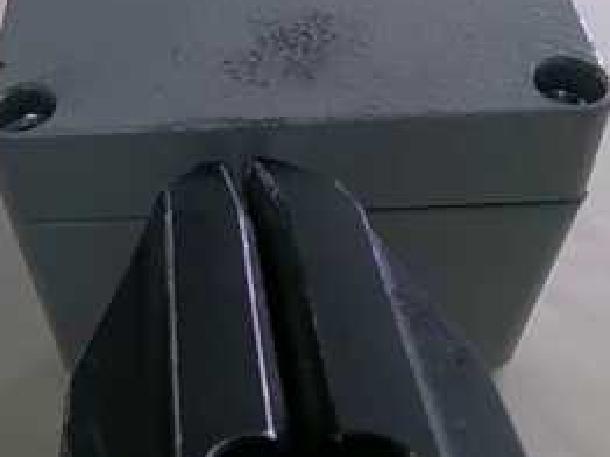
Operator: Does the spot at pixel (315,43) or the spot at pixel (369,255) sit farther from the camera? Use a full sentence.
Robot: Comparing how far the spot at pixel (315,43) and the spot at pixel (369,255) are from the camera, the farther is the spot at pixel (315,43).
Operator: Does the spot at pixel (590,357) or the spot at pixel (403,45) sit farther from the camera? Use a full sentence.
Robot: Comparing how far the spot at pixel (590,357) and the spot at pixel (403,45) are from the camera, the farther is the spot at pixel (590,357).
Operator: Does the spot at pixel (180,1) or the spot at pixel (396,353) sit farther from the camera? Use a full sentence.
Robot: Comparing how far the spot at pixel (180,1) and the spot at pixel (396,353) are from the camera, the farther is the spot at pixel (180,1).
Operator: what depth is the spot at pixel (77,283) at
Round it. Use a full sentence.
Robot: Seen from the camera, the spot at pixel (77,283) lies at a depth of 12 cm.
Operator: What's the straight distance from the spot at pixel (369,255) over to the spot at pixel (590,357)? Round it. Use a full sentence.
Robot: The spot at pixel (590,357) lies at a distance from the spot at pixel (369,255) of about 8 cm.
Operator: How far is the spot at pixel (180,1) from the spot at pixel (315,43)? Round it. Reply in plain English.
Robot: Straight-line distance, the spot at pixel (180,1) to the spot at pixel (315,43): 2 cm.
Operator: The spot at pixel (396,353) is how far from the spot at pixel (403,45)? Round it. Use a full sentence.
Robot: In the real scene, the spot at pixel (403,45) and the spot at pixel (396,353) are separated by 5 cm, point to point.
